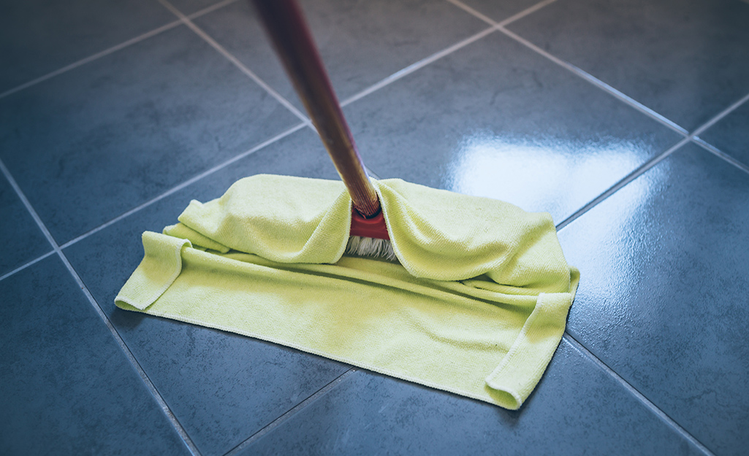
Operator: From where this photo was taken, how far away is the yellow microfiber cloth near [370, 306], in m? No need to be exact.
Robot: 0.71
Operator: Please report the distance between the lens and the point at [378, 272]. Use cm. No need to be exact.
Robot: 73
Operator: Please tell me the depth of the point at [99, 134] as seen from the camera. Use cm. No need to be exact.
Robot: 93
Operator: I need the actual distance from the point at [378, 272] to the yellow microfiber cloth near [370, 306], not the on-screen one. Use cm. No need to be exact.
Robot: 4
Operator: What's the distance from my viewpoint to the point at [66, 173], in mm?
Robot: 884
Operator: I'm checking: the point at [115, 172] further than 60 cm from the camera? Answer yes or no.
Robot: yes
